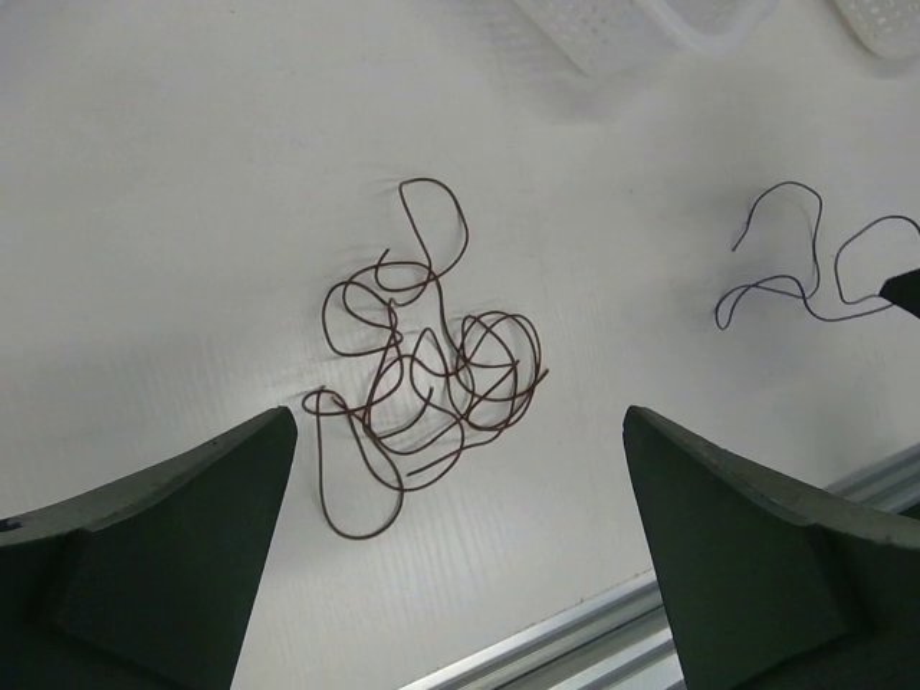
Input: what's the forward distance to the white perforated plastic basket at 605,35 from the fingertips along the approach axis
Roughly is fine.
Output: 27 centimetres
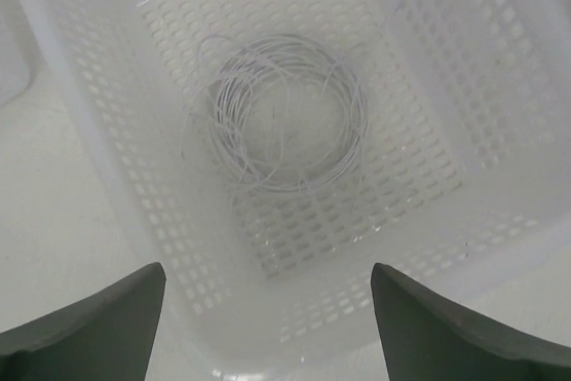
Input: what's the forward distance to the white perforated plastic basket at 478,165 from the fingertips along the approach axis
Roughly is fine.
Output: 14 centimetres
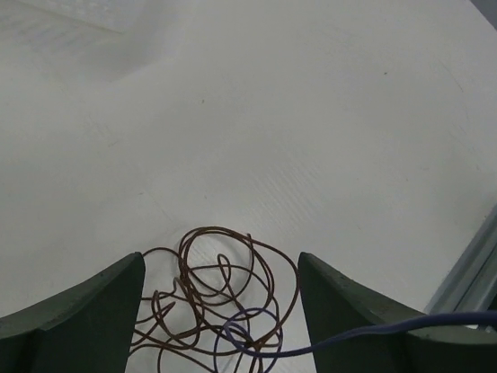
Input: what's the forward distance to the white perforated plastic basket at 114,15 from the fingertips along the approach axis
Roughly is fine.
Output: 23 centimetres
